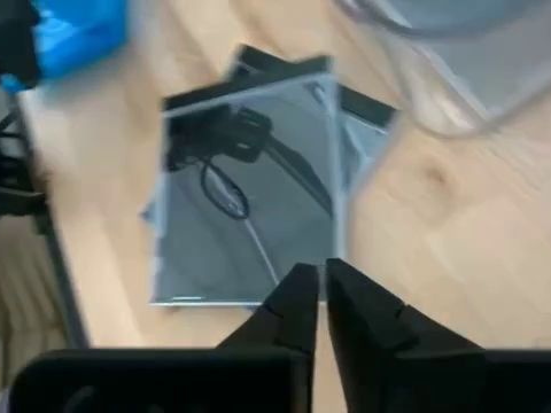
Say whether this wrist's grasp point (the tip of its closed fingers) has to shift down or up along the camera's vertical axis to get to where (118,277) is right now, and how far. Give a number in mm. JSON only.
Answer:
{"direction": "down", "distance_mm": 33}

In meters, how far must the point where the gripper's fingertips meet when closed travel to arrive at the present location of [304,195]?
0.106

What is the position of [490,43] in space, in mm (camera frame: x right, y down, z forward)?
(114, -87, 193)

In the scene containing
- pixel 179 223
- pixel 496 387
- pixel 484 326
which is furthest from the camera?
pixel 179 223

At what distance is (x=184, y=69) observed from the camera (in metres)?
0.292

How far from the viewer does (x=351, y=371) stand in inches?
3.13

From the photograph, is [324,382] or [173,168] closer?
[324,382]

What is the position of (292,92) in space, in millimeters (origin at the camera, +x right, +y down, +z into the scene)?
(10, -71, 232)

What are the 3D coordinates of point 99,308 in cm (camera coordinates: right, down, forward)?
(-13.2, 7.6, 28.1)

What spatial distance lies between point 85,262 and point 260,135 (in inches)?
6.99

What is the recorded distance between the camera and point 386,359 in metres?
0.060

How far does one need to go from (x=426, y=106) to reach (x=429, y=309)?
109 millimetres

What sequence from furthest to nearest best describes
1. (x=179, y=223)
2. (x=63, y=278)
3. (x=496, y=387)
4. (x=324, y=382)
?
(x=63, y=278)
(x=179, y=223)
(x=324, y=382)
(x=496, y=387)

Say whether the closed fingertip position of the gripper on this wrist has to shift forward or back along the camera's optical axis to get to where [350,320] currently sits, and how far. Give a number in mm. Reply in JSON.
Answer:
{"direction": "back", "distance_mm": 30}

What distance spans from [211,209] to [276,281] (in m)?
0.063

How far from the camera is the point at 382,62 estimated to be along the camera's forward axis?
22.0 cm

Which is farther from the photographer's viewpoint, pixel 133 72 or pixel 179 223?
pixel 133 72

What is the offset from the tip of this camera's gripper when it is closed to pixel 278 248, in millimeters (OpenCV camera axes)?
(-12, 5, 102)

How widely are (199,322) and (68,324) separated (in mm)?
125

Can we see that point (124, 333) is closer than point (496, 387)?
No

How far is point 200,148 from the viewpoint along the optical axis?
25.0 cm

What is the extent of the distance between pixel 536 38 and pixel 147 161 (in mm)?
258

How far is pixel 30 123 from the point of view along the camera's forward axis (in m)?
0.367

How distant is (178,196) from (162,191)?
0.050 ft

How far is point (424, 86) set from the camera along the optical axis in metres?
0.206

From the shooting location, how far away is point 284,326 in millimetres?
66

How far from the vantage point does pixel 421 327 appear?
0.212ft
